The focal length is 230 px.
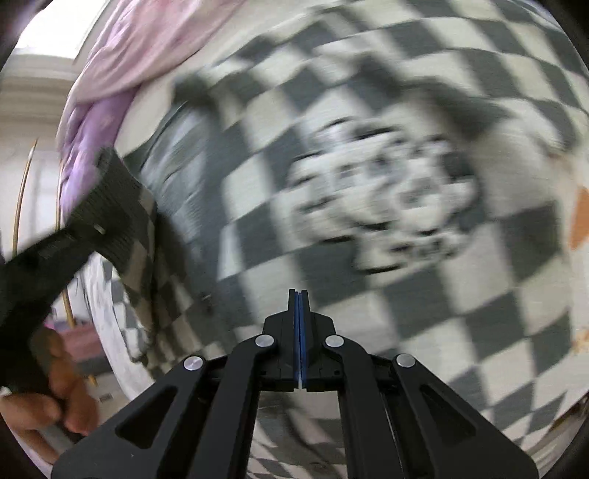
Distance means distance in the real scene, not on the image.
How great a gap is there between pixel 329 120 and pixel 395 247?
3.81 inches

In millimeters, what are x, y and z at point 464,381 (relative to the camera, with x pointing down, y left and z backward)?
(95, -114, -98)

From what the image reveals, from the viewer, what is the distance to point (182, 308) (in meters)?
0.22

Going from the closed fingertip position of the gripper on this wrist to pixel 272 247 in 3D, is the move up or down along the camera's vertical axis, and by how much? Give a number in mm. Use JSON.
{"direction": "up", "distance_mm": 32}

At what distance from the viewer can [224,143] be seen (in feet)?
0.62

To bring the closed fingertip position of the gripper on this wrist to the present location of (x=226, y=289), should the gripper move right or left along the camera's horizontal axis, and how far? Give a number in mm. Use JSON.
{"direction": "left", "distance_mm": 60}

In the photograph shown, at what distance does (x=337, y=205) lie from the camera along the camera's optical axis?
5.41 inches

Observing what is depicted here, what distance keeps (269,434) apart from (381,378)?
0.22 meters

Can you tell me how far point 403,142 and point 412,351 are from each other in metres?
0.13

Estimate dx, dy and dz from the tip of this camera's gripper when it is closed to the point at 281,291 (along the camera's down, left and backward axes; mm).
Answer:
(-1, 11, -30)

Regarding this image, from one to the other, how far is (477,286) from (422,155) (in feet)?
0.28

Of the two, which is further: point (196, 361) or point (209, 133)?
point (209, 133)

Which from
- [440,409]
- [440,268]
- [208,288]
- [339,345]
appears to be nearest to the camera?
[440,409]

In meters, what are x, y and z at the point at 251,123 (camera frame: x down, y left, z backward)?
(-0.102, 0.038, -0.174)

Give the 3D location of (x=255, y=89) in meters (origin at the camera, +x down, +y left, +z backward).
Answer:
(-0.139, 0.037, -0.171)

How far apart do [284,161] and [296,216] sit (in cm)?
4.2

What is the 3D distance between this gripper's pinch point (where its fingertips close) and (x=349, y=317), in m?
0.04

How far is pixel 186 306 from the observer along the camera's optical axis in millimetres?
218

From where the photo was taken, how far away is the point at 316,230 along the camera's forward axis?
14.5cm

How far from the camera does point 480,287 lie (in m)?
0.10

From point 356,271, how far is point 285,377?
0.08 m

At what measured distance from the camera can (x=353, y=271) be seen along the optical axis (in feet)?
0.44

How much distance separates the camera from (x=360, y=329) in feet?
0.44

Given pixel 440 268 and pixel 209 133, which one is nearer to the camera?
pixel 440 268

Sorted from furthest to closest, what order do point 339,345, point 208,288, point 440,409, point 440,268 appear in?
point 208,288, point 440,268, point 339,345, point 440,409

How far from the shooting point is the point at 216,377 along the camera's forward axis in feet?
0.21

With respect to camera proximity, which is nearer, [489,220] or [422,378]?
[422,378]
